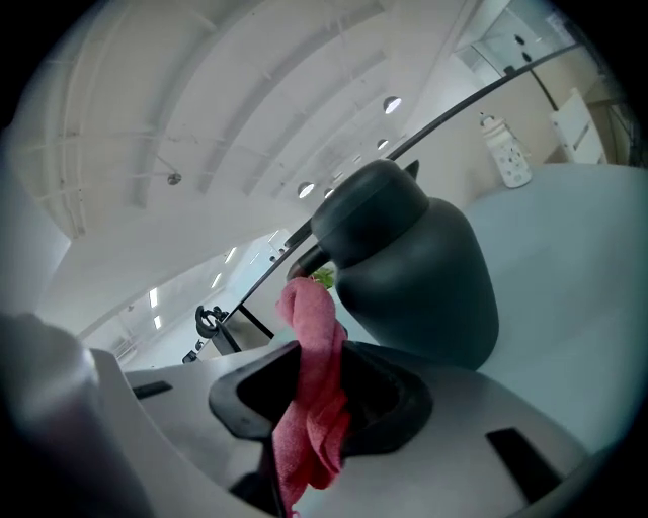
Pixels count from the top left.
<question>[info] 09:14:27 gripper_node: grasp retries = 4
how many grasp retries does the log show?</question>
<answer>the log shows 4 grasp retries.</answer>
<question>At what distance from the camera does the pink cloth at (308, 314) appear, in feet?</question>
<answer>Roughly 0.3 feet.</answer>
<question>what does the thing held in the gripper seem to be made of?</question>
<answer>soft fabric</answer>
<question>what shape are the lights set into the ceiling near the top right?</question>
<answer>round</answer>
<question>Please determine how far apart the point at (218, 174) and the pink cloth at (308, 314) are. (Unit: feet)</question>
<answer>Looks like 12.8 feet.</answer>
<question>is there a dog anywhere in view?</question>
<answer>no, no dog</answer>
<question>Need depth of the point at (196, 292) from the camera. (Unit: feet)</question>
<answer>Around 15.3 feet.</answer>
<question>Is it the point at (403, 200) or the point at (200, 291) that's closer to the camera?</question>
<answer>The point at (403, 200) is nearer the lens.</answer>
